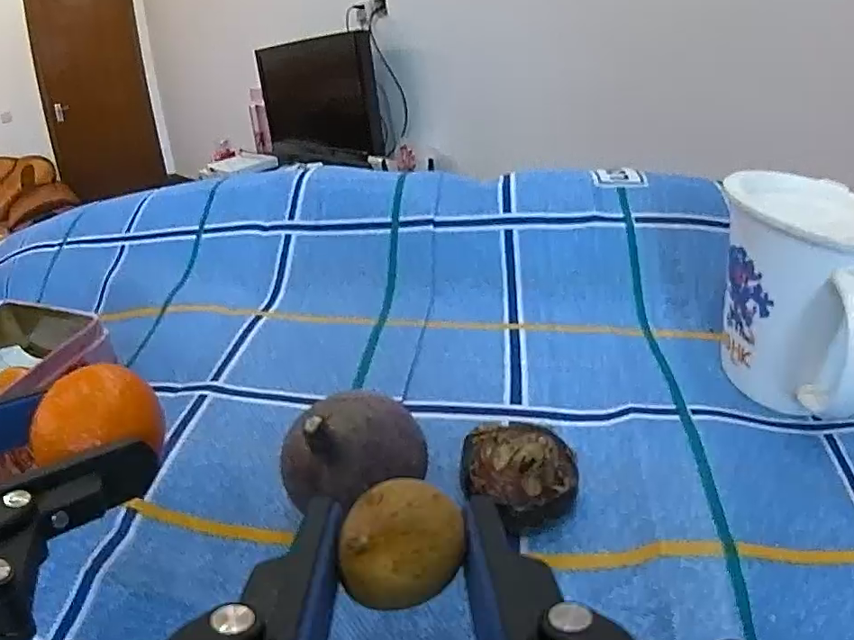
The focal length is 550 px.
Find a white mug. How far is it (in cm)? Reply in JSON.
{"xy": [805, 292], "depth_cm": 18.1}
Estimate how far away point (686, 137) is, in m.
1.032
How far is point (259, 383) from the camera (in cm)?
27.8
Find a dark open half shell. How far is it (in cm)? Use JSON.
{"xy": [522, 476], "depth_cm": 18.2}
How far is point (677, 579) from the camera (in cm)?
15.1
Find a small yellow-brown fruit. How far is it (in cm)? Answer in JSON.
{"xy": [402, 541], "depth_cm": 10.3}
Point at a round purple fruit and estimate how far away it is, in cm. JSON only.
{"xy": [355, 449], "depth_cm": 17.3}
